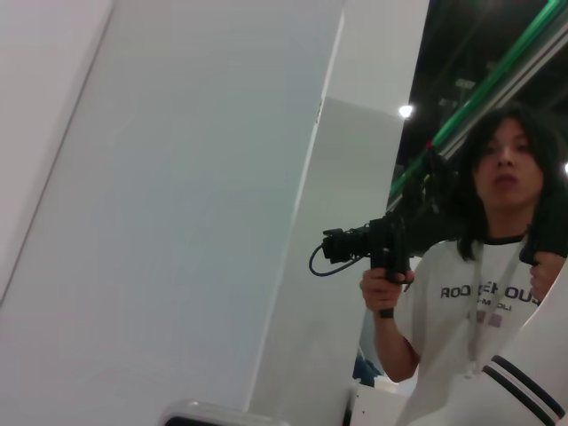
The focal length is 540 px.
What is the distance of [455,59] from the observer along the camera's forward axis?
4.595 metres

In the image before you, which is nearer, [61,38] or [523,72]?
[61,38]

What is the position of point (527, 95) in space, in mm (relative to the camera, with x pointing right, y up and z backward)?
(2105, 1015, -4614)

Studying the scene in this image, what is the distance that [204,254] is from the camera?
79.1 cm

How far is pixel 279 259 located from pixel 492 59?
4.216m

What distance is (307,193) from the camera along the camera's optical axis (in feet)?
6.358

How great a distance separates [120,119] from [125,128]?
0.017 m

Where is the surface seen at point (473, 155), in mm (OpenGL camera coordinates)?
(426, 130, -1189)

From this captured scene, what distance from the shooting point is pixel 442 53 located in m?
4.585

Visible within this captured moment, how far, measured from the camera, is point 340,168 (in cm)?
196.9

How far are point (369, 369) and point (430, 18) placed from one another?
333.1 centimetres

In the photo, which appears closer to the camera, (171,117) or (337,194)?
(171,117)

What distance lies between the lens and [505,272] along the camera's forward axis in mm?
1085

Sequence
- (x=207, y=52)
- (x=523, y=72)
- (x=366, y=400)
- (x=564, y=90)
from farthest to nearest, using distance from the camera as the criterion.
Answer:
(x=564, y=90)
(x=523, y=72)
(x=366, y=400)
(x=207, y=52)

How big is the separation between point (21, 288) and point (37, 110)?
0.808 feet

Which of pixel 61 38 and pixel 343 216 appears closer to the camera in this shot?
pixel 61 38

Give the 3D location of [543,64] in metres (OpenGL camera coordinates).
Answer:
(1.684, 0.960, -3.467)

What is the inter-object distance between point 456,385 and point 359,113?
1.202 m

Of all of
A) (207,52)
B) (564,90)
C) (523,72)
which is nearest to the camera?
(207,52)

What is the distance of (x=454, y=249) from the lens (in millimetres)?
1194

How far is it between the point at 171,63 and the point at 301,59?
0.212 m

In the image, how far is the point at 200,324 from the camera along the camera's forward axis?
0.764m

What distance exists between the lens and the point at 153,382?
744 millimetres
